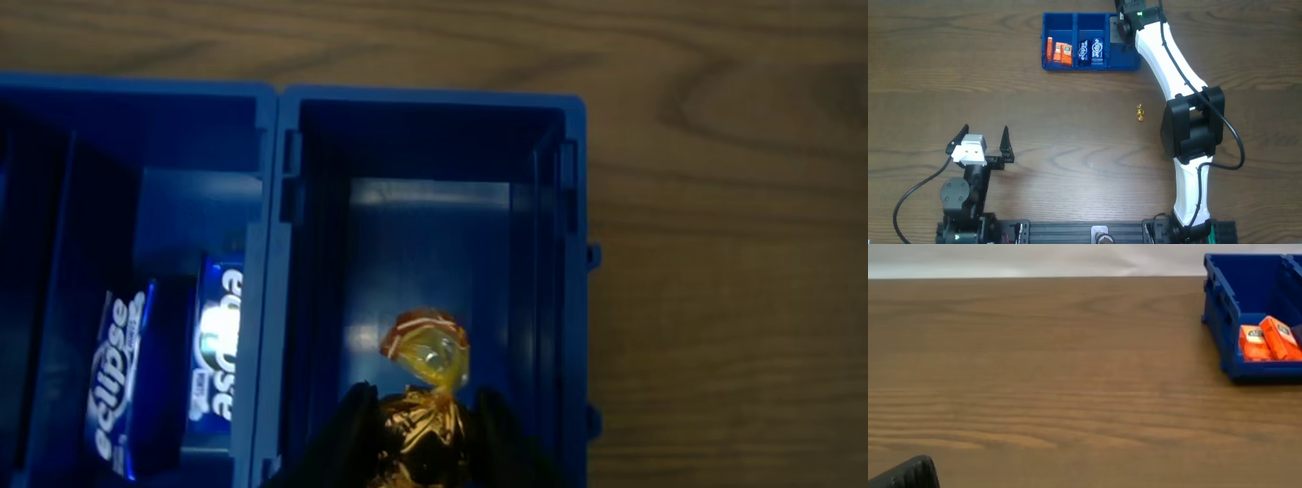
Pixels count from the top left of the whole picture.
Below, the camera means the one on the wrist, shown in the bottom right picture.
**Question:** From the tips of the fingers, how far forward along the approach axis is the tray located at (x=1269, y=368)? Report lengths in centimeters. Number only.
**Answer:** 25.1

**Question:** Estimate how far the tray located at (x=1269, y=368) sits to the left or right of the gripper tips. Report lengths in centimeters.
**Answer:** right: 12.6

